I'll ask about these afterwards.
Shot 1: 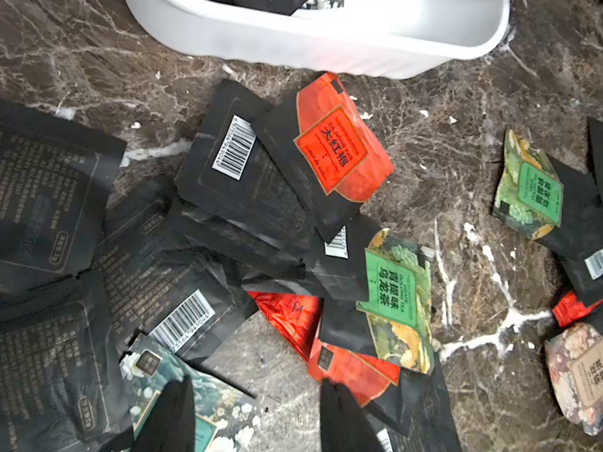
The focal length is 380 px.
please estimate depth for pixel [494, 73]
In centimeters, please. 33.6 cm
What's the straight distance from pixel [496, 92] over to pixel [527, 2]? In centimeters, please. 11.0 cm
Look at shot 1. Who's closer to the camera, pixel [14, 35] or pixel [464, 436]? pixel [14, 35]
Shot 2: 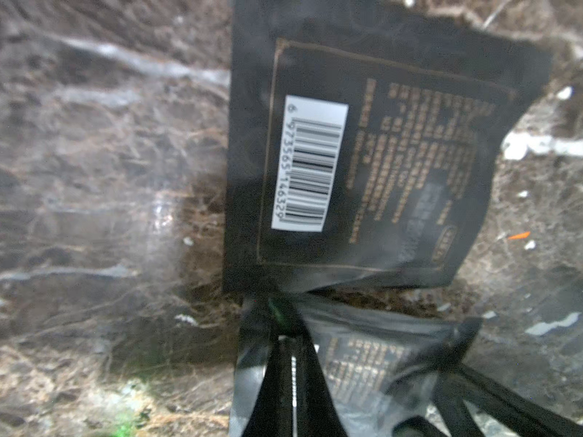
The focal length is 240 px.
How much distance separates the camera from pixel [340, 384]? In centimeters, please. 10.7 cm
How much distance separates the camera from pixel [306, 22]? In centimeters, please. 5.5 cm
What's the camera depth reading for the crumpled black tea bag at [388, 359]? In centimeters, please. 10.4 cm
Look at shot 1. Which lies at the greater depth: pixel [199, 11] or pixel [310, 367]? pixel [310, 367]
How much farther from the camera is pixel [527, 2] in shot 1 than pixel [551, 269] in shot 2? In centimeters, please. 26.3 cm
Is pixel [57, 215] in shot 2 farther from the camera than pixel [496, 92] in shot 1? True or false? false
